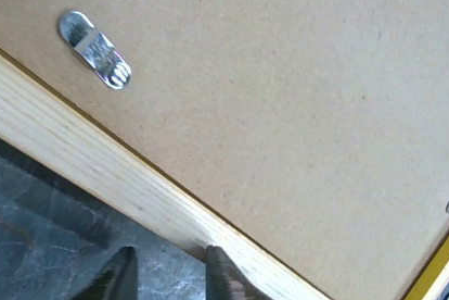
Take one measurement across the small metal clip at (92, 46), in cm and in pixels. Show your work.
True span ≈ 2.3 cm
Endpoints: (63, 14), (126, 83)
Span in the image = √((126 - 63)² + (83 - 14)²) = 93 px
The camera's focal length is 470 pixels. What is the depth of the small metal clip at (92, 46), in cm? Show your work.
Depth = focal length · true span / span in the image = 470 · 2.3 / 93 = 11.6 cm
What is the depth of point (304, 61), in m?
0.154
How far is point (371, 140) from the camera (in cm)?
18.7
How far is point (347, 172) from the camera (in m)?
0.187
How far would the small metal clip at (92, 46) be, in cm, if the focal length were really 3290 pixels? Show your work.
Depth = focal length · true span / span in the image = 3290 · 2.3 / 93 = 81.4 cm
